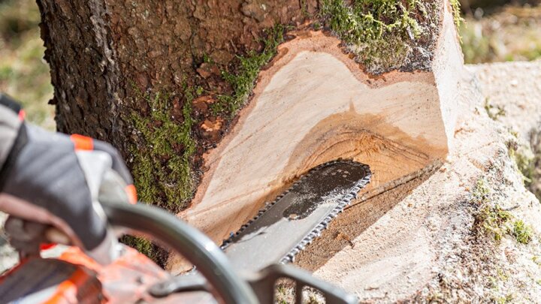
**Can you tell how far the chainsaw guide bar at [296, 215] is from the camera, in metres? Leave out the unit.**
1.218

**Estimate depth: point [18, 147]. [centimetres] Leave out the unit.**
93.3

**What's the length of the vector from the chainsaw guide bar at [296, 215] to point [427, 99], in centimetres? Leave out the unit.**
25.2

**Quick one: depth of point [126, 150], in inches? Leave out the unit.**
50.2

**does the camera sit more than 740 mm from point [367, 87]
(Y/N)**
Y

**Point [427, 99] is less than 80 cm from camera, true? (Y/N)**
N

